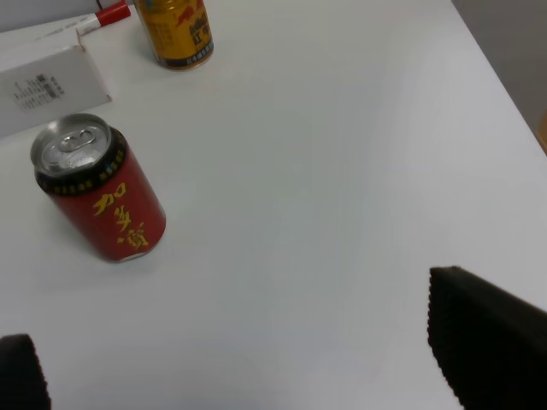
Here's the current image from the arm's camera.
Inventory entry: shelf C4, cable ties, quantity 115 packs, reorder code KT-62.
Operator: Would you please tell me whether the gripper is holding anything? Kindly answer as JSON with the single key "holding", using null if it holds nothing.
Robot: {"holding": null}
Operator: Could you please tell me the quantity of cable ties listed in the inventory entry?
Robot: The entry lists 115 packs of cable ties.
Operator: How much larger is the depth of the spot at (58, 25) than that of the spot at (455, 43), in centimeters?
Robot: 10.8 centimetres
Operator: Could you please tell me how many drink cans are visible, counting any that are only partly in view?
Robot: Two cans
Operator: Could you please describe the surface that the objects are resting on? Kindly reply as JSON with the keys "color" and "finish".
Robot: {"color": "white", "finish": "smooth"}
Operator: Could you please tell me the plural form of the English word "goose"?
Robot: Geese
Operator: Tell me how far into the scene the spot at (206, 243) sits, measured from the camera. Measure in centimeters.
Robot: 42.2 centimetres
